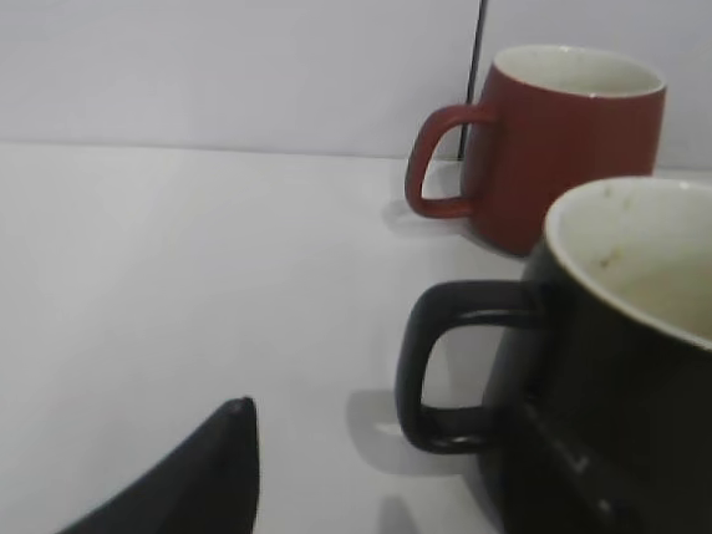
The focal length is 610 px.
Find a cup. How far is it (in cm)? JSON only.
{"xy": [565, 117], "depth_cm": 25.7}
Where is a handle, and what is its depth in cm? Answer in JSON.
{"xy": [448, 305], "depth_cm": 15.3}
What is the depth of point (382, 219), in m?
0.322
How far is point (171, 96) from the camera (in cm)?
36.6
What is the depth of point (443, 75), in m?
0.363
